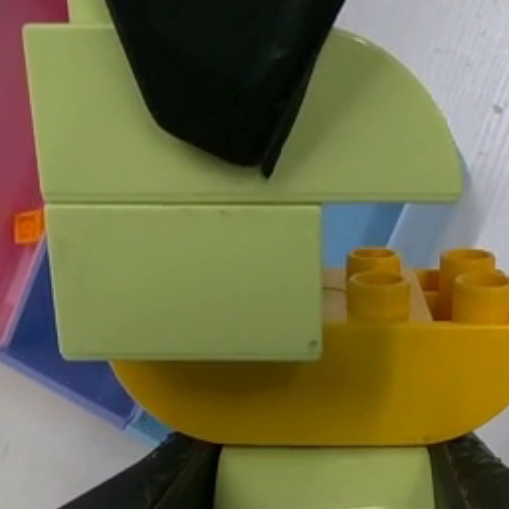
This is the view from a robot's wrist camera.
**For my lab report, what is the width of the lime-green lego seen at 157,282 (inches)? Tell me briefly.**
Looks like 0.7 inches.

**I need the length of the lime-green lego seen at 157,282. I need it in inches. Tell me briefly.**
I'd say 1.2 inches.

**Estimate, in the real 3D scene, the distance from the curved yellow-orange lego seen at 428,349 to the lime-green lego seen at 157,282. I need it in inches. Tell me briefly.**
Around 1.5 inches, point to point.

